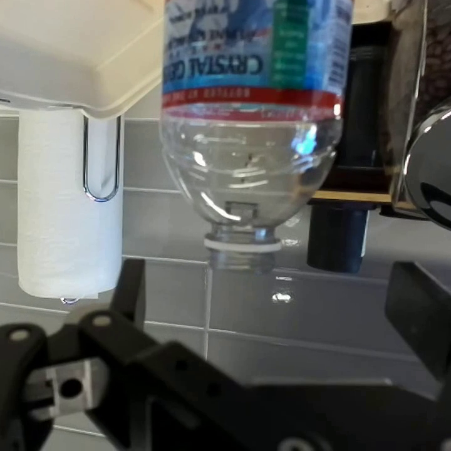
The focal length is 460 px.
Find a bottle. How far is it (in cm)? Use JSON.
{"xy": [254, 71], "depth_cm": 13.6}
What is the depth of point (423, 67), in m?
0.302
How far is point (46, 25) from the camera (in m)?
0.370
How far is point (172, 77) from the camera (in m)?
0.152
